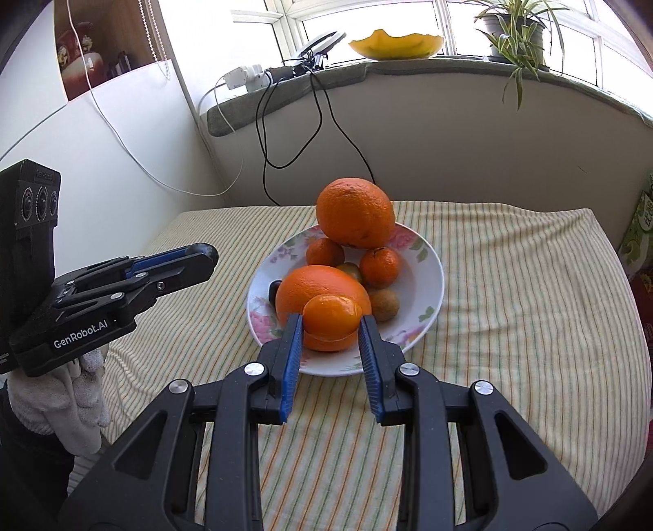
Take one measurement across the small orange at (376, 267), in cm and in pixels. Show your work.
Physical size: about 3.7 cm
Edges: (359, 267), (400, 267)
Size in the image = 400 - 359 = 41 px
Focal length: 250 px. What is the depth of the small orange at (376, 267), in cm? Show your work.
Distance from the camera = focal length * physical size / size in the image = 250 * 3.7 / 41 = 22.6 cm
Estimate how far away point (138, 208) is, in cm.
43.2
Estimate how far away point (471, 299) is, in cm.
20.1
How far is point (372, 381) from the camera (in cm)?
7.9
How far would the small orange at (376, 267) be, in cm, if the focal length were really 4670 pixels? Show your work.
Distance from the camera = focal length * physical size / size in the image = 4670 * 3.7 / 41 = 421.4 cm
